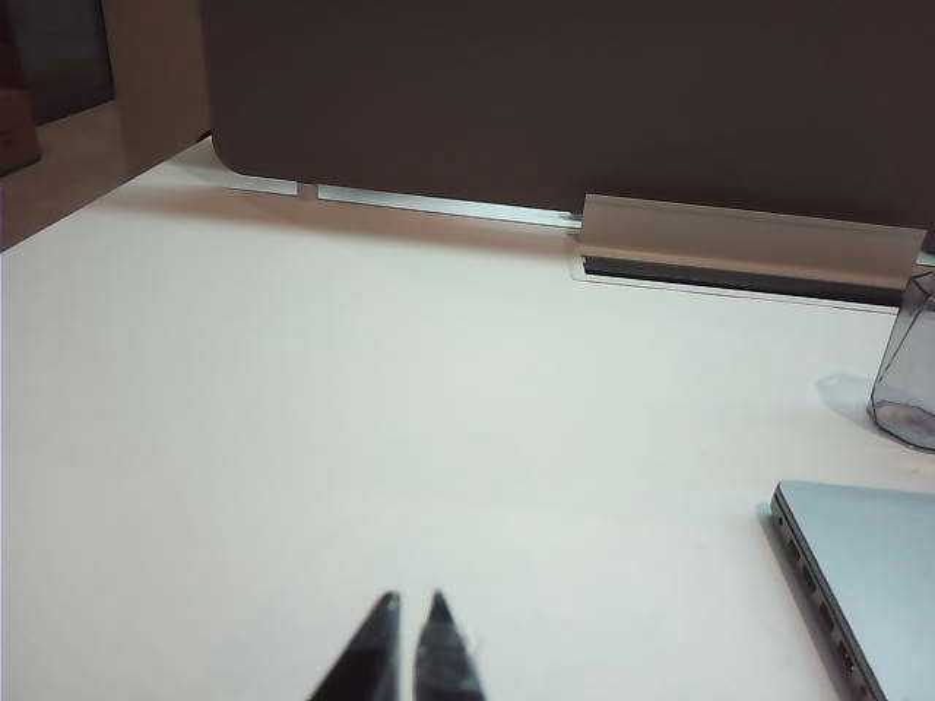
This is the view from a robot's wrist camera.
Tell me the sideways offset of the laptop located at [858, 544] relative to the end effector. Report lengths in inches. A rough figure will do. Answer: right 8 in
